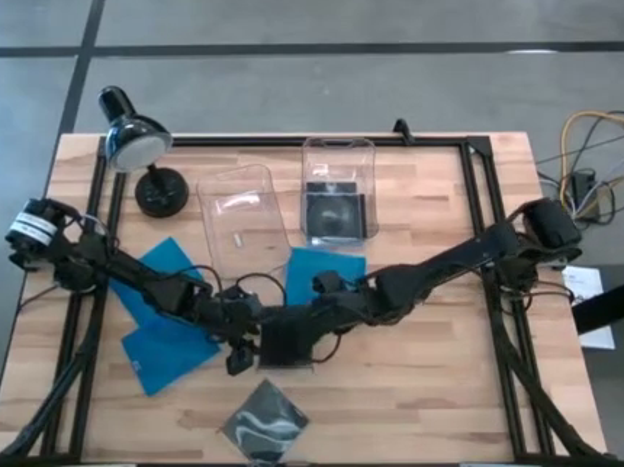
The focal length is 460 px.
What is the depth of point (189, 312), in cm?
82.1
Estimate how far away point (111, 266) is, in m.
0.690
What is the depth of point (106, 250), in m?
0.693
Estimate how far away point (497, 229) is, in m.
0.662
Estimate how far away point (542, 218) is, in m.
0.675
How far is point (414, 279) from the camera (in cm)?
72.1
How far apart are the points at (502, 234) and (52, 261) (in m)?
0.648
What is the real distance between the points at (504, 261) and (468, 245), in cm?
27.1
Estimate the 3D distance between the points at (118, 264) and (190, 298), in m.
0.167
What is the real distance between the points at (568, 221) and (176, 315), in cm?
63.7
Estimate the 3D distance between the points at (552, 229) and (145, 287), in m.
0.624
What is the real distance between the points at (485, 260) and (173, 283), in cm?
50.2
